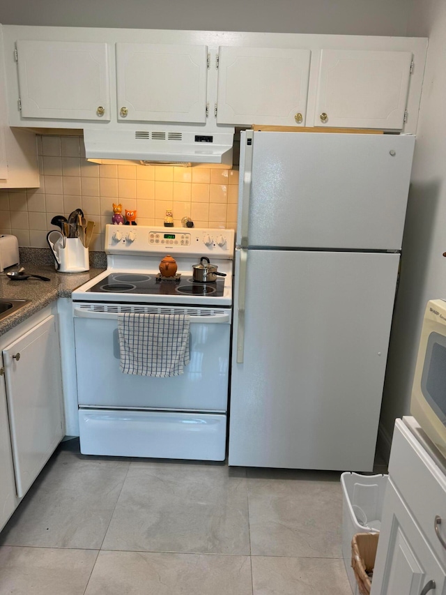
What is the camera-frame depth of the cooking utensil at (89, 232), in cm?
254.7
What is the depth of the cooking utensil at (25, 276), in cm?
225.2
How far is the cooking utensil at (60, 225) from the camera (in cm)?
243.8
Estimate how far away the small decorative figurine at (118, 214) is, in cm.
258.4
